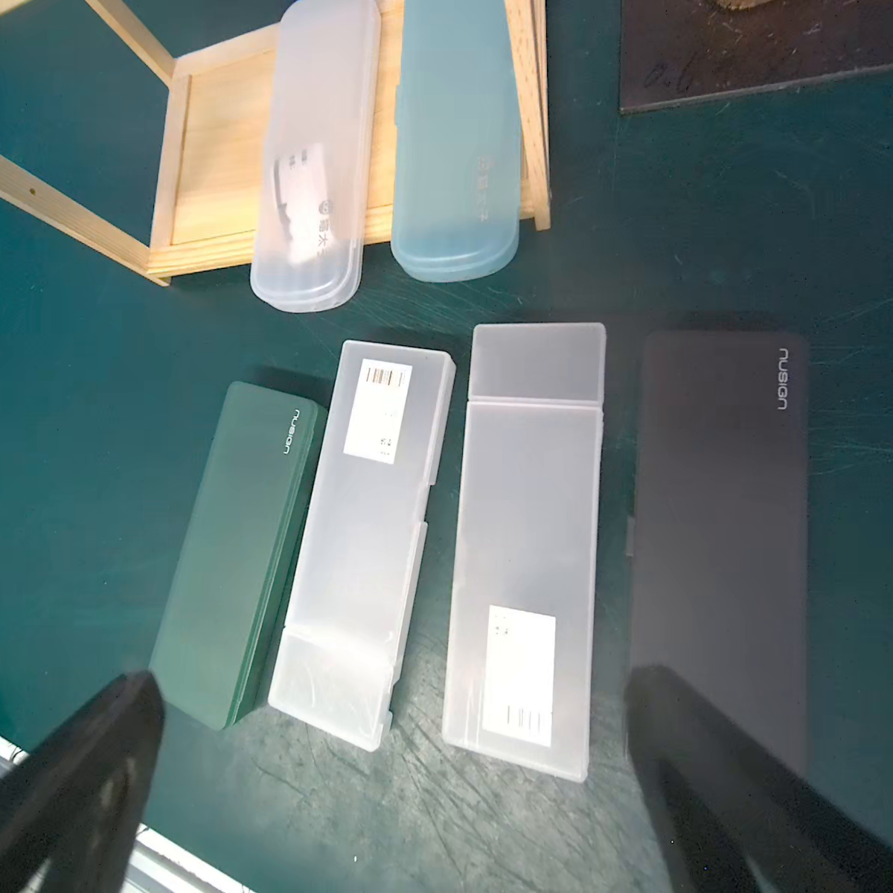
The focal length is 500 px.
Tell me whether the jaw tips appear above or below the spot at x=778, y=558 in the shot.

The jaw tips appear below the spot at x=778, y=558 in the shot.

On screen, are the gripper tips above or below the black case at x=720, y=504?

The gripper tips appear below the black case at x=720, y=504 in the photo.

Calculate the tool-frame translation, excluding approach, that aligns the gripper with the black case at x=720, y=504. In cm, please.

Move 16.0 centimetres right and 4.8 centimetres down.

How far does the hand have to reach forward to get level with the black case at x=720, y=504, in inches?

5.4 inches or so.

